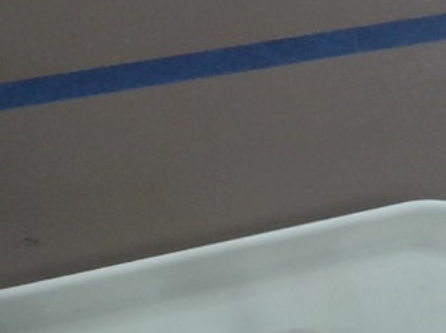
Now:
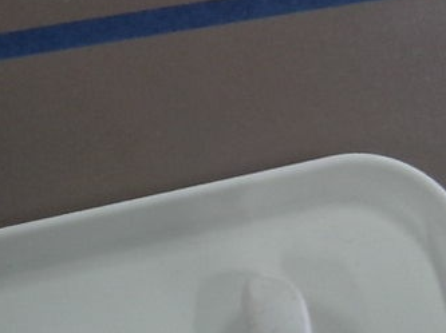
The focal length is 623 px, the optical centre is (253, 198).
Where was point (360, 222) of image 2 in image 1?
[431, 268]
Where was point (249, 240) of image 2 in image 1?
[318, 285]
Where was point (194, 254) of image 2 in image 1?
[263, 300]
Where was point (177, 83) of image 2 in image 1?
[240, 124]
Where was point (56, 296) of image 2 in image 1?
out of view
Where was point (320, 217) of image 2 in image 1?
[390, 262]
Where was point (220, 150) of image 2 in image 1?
[285, 193]
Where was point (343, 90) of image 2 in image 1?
[408, 131]
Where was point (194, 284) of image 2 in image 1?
[263, 331]
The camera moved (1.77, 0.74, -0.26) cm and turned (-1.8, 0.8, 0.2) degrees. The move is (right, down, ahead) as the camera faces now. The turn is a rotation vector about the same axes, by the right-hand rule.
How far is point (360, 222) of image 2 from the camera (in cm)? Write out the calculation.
Match in image 1: (431, 268)
Lens distortion: small
Without the rotation = (431, 268) rotated by (1.8, -0.8, -0.2) degrees = (421, 247)
Shift in x = 421 - 360 = 61 px
Pixels from centre = 421 - 253 = 168 px
Depth = (focal length * move right - pixels from centre * move ahead) / shift = (623 * 1.77 - 168 * (-0.26)) / 61 = (1102.71 - (-43.68)) / 61 = 1146.39 / 61 = 18.8 cm
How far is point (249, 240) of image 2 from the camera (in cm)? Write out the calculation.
Match in image 1: (318, 285)
Lens distortion: small
Without the rotation = (318, 285) rotated by (1.8, -0.8, -0.2) degrees = (309, 265)
Shift in x = 309 - 249 = 60 px
Pixels from centre = 309 - 253 = 56 px
Depth = (focal length * move right - pixels from centre * move ahead) / shift = (623 * 1.77 - 56 * (-0.26)) / 60 = (1102.71 - (-14.56)) / 60 = 1117.27 / 60 = 18.6 cm
